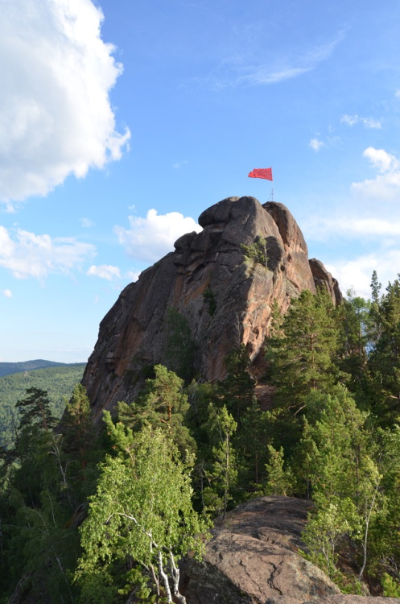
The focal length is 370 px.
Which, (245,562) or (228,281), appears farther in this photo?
(228,281)

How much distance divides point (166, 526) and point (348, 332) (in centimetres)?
4218

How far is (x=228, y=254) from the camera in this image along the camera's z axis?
5981cm

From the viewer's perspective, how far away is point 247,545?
14.3 meters

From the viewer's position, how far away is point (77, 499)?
37875 mm

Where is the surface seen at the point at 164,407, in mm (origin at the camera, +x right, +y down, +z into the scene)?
(-3095, 9179, 32250)

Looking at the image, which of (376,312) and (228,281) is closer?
(376,312)

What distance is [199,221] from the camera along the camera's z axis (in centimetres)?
7212

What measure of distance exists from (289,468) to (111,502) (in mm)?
14919

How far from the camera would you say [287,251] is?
209ft

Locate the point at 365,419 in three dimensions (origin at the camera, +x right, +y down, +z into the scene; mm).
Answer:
(10980, 7809, 24438)

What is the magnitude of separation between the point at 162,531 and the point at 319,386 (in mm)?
22555

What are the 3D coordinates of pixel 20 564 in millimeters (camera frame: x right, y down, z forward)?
(-18939, 27728, 38938)

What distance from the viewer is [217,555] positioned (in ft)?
45.6

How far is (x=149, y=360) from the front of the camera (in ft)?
206

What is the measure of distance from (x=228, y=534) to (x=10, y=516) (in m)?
46.2

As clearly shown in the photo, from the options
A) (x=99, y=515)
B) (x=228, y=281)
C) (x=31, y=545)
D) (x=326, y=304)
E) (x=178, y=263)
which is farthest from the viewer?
(x=178, y=263)

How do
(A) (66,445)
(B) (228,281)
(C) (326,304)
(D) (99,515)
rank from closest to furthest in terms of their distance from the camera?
(D) (99,515)
(A) (66,445)
(C) (326,304)
(B) (228,281)

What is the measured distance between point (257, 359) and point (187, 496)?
3286 centimetres

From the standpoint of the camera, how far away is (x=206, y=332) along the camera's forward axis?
5381cm

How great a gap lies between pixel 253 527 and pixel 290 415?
1469cm

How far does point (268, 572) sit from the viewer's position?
41.8ft

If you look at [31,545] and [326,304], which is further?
[326,304]
